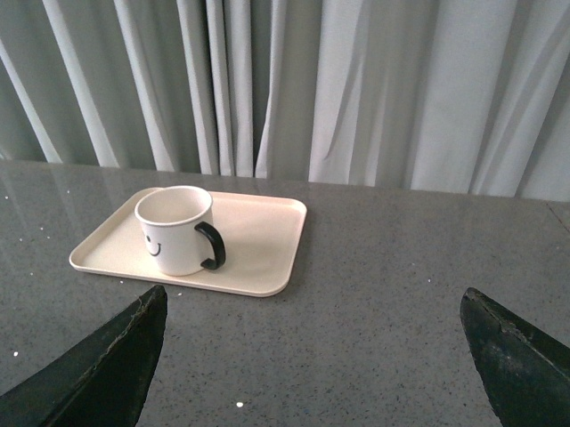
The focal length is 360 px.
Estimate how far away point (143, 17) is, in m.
0.584
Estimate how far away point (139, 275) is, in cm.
45.8
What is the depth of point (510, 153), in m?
0.575
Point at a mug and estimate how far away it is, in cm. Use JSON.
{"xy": [183, 239], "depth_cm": 42.8}
